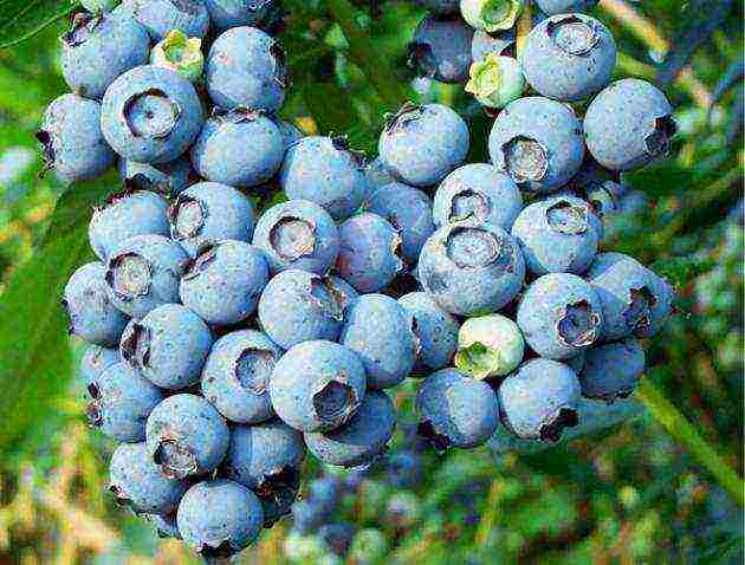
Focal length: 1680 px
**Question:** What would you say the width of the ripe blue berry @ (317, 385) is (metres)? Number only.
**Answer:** 0.015

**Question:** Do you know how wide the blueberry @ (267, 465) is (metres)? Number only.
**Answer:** 0.015

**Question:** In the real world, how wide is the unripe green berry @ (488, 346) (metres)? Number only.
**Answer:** 0.012

